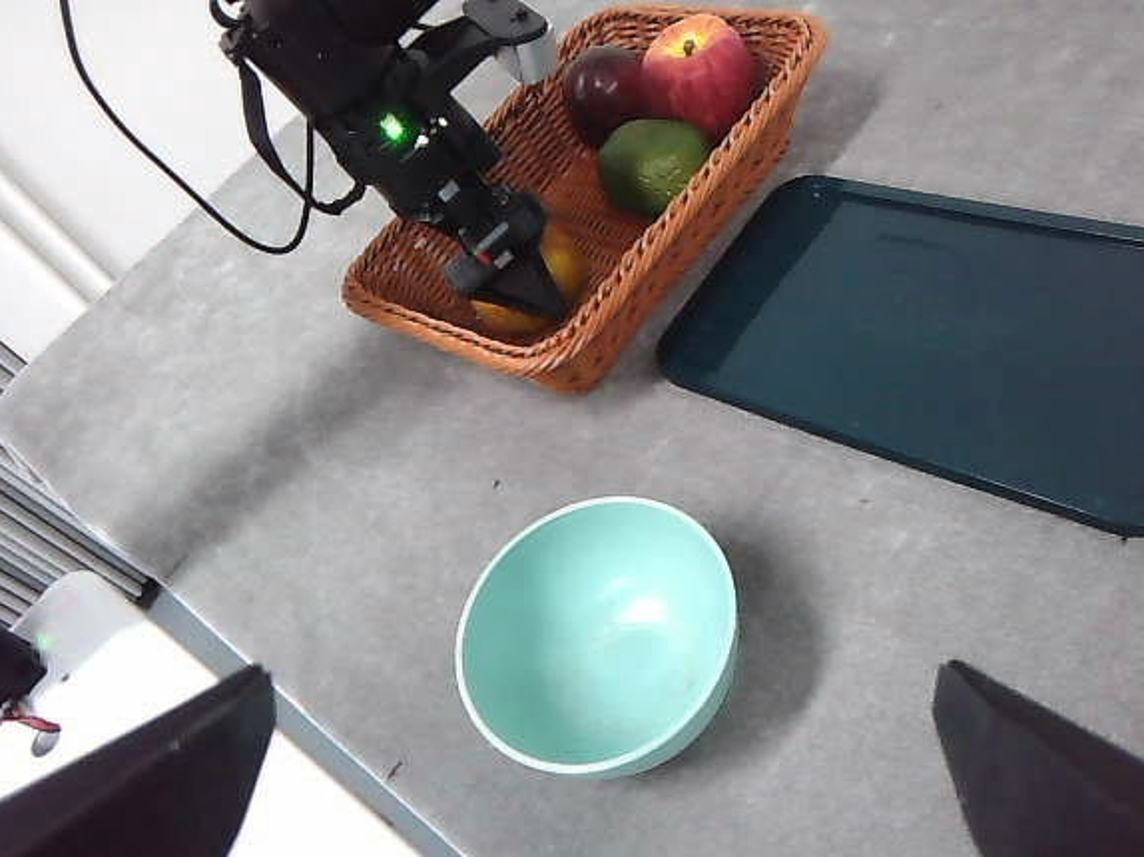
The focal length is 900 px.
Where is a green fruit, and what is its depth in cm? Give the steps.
Position in the image: (654, 164)
Endpoints: (612, 201), (684, 121)
Size in the image = √((684 − 612)² + (201 − 121)²) = 108 px
Actual size ≈ 6.2 cm
Distance = focal length × actual size ÷ size in the image = 900 × 6.2 ÷ 108 = 51.7 cm
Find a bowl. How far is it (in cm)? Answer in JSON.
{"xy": [600, 634], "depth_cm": 41.7}
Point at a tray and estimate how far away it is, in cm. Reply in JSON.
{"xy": [969, 341], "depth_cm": 44.0}
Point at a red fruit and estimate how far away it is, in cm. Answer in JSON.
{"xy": [700, 72], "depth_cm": 52.5}
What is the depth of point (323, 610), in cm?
48.8
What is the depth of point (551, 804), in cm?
38.5
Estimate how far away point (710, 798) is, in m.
0.363
